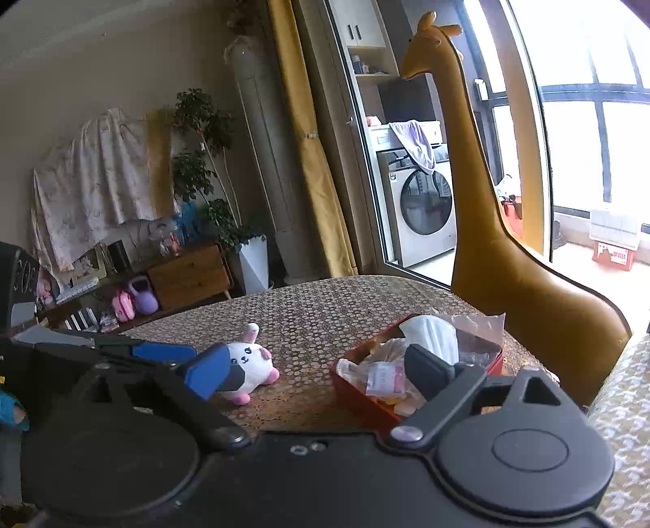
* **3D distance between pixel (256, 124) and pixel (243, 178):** 0.4 metres
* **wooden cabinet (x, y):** (189, 272)
